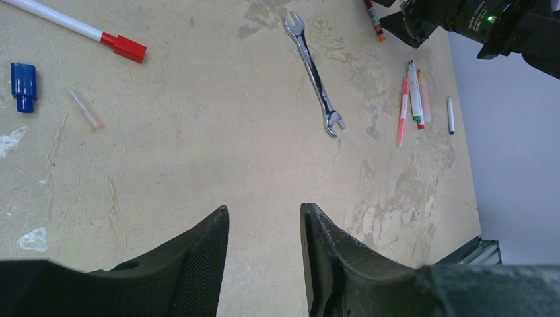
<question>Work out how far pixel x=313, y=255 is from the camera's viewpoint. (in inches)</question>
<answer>4.0 in</answer>
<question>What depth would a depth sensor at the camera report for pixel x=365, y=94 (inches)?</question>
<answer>17.6 in</answer>
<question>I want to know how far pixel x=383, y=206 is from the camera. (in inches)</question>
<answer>17.4 in</answer>
